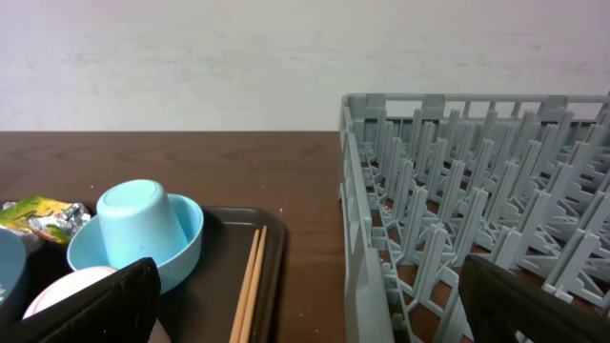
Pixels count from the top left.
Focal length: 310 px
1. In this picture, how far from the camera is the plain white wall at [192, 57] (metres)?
It's roughly 0.562 meters from the lens.
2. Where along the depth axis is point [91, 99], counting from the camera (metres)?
That's 0.609 meters.
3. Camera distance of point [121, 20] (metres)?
Around 0.536 meters.
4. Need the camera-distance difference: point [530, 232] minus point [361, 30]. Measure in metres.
Estimated -0.247 meters.
